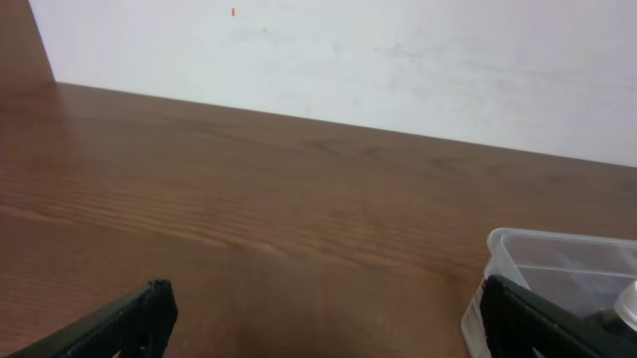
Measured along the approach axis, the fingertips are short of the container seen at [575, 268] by 130 mm.
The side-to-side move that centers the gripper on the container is 206 mm right.
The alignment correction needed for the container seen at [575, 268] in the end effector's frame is 206 mm right and 106 mm down.
